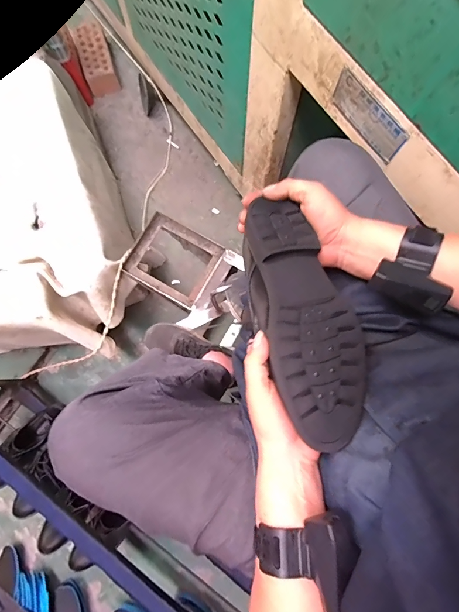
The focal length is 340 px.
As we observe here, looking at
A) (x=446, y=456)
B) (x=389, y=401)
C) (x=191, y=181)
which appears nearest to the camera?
(x=446, y=456)

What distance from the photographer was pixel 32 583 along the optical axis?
37.39 inches

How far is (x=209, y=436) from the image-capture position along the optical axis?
1.236 ft

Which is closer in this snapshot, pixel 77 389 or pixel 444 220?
pixel 444 220

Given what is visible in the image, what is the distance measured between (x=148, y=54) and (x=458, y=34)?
98.5 cm

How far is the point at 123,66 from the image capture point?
4.154 ft

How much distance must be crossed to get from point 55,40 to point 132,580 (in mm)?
1424

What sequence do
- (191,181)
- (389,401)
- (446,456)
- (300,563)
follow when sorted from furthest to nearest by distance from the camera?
(191,181)
(389,401)
(300,563)
(446,456)

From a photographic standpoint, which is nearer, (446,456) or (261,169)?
(446,456)

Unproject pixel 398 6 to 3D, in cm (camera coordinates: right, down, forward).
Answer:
(17.3, -30.7, 34.4)

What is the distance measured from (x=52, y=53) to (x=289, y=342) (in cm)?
119.5

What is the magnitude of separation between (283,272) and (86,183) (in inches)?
28.69

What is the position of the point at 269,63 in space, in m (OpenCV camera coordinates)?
(0.068, -0.411, 0.569)

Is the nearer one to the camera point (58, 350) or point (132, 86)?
point (58, 350)

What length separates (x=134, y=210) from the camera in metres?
1.187

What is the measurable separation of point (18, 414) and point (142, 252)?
0.672 m

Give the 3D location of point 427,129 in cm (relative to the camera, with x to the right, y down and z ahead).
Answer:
(23.5, -20.9, 39.8)

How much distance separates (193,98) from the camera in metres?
0.931

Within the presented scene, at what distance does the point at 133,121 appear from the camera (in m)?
1.257

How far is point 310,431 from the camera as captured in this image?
0.309 metres

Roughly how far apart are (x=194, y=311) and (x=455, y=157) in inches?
23.75

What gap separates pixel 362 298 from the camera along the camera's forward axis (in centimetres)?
40.6

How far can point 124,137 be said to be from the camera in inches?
48.98
